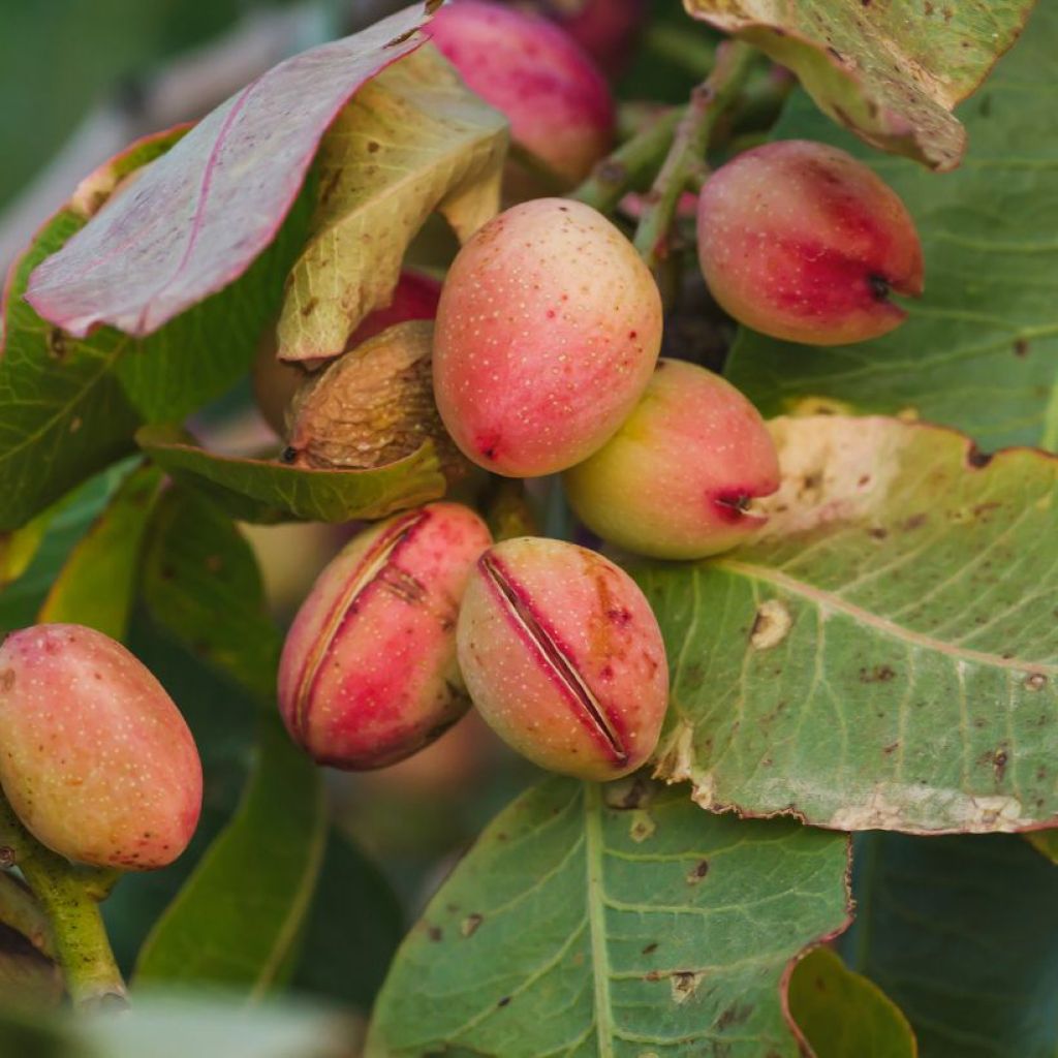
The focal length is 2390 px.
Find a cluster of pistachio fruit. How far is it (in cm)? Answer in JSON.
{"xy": [608, 448], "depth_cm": 20.3}
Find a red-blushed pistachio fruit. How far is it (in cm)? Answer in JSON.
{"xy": [543, 339], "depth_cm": 19.4}
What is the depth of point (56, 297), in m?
0.186
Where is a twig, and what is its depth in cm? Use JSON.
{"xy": [690, 148], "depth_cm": 22.3}
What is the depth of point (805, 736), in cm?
20.1
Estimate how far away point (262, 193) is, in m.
0.184
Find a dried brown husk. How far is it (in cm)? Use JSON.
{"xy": [372, 406], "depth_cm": 20.1}
